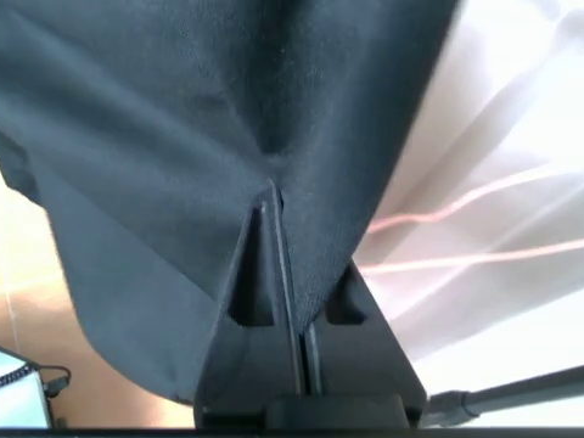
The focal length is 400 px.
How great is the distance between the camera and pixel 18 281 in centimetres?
108.4

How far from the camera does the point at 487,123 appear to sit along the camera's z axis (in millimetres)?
593

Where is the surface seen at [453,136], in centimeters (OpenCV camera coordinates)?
(25.4, -13.1, 65.0)

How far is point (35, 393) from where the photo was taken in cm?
76.8

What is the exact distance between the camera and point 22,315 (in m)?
1.04

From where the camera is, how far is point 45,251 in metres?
1.15

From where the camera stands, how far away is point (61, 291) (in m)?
1.10

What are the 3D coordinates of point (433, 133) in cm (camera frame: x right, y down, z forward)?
(23.4, -14.3, 67.8)

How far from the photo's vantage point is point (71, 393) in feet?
3.24

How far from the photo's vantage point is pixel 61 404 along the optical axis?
970mm

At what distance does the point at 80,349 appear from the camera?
41.09 inches
